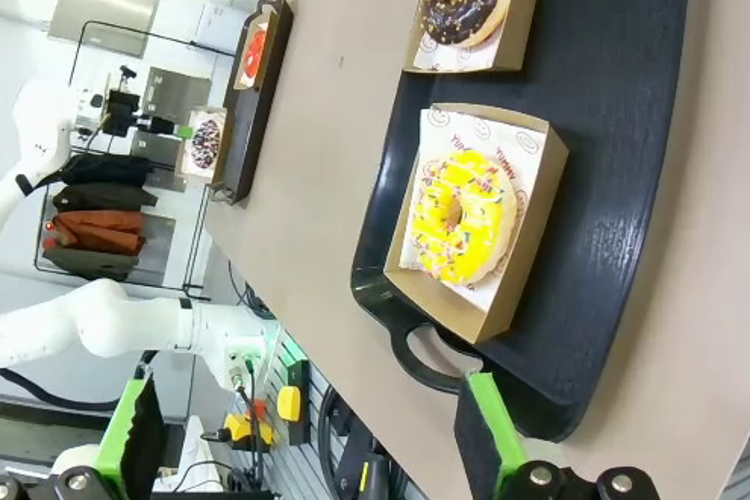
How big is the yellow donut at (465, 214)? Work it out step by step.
Real size ≈ 9.2 cm
Edge pixels: (451, 282), (477, 151)
Size in the image = √((477 − 451)² + (282 − 151)²) = 134 px
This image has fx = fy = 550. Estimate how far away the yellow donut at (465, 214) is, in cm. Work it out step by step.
Distance from the camera = focal length × real size ÷ size in the image = 550 × 9.2 ÷ 134 = 37.8 cm
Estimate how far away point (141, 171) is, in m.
4.210
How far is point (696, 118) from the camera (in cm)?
23.8
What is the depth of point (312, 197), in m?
0.705
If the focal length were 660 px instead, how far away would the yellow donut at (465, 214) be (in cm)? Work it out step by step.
Distance from the camera = focal length × real size ÷ size in the image = 660 × 9.2 ÷ 134 = 45.3 cm
